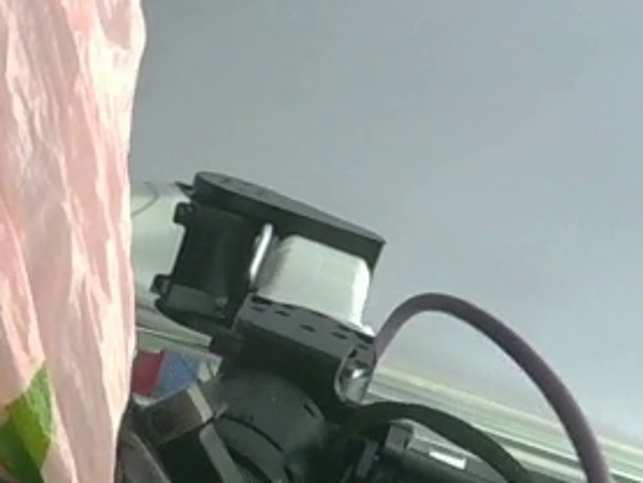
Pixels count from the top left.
The z-distance from the camera to the surface at [607, 131] is 0.812m.
Comparing how far the surface at [96, 275] and the surface at [226, 17] are from the camera, the nearer is the surface at [96, 275].
The distance between the lens and the surface at [474, 156] is 0.831m.
